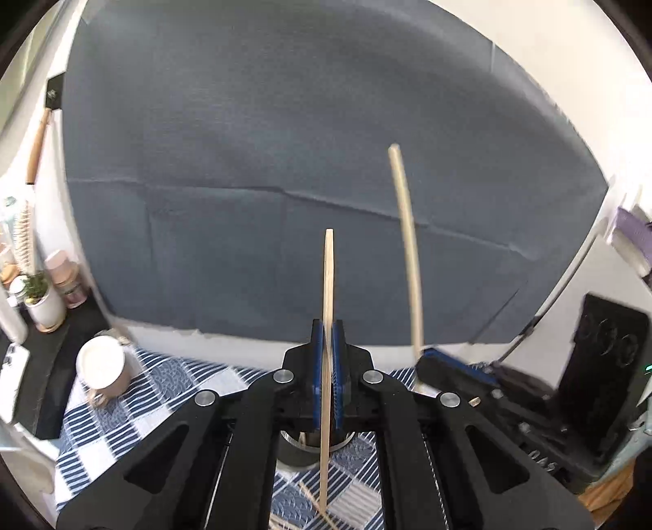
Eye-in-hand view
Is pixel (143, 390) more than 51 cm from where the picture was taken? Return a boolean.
False

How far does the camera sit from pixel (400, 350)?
55.4 cm

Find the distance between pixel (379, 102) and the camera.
23.8 cm

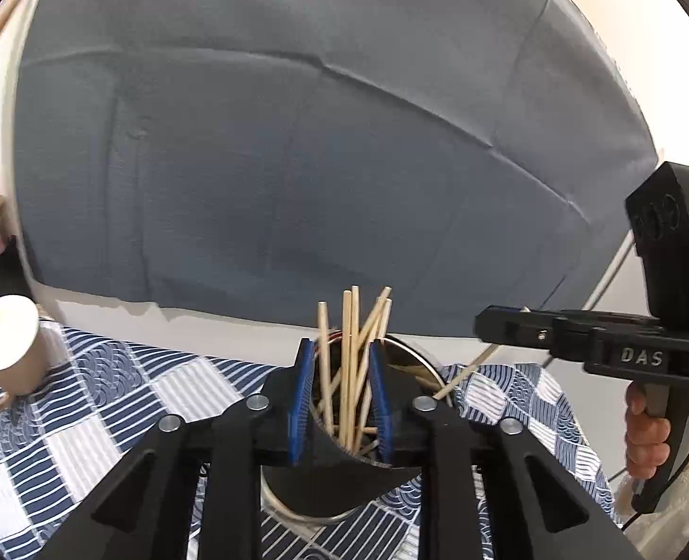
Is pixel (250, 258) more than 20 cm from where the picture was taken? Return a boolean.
True

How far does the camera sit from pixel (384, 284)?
37.8 cm

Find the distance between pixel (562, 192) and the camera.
34.4 cm

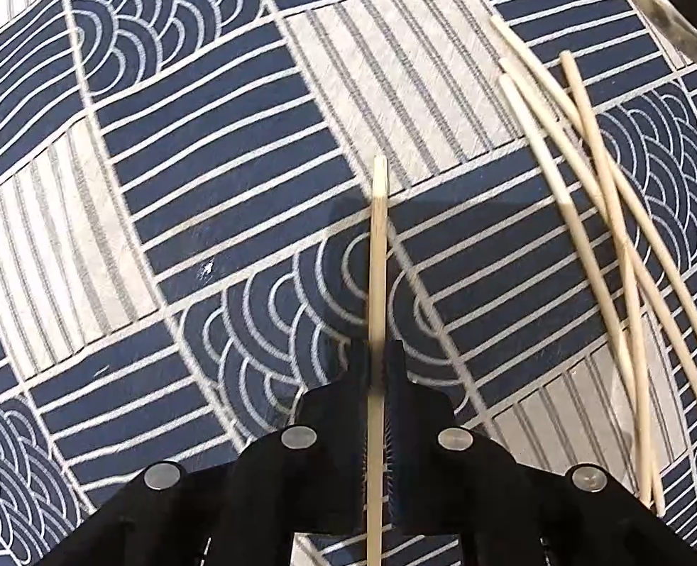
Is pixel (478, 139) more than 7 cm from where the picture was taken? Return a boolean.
True

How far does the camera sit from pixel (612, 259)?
13.4 cm

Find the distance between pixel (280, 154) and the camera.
13.0 cm

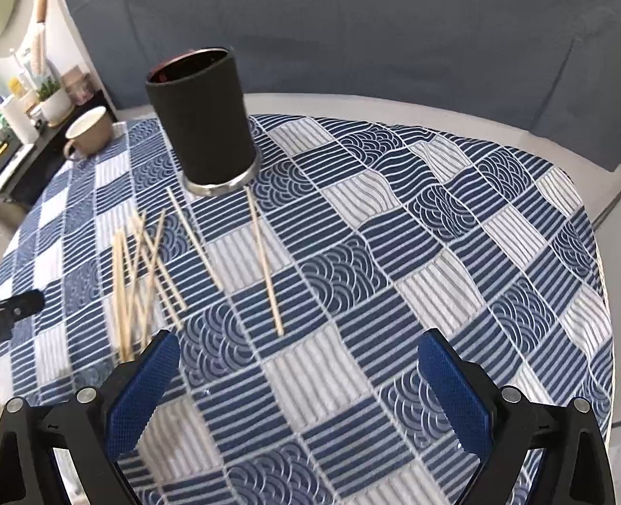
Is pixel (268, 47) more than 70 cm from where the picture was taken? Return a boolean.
False

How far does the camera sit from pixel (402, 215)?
32.8 cm

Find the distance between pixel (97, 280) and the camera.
30.6 cm

